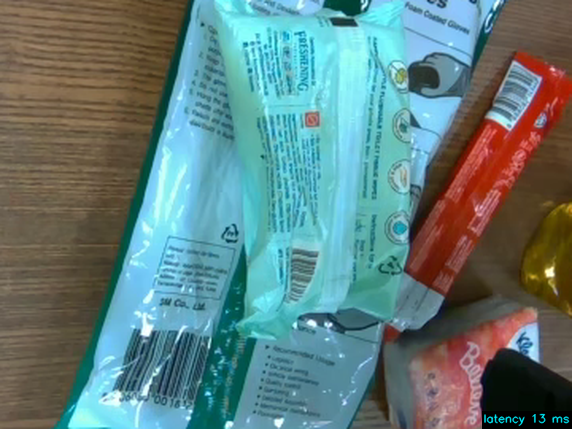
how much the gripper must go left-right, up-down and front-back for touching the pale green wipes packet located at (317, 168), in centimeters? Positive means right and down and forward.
(3.7, -0.1, 9.9)
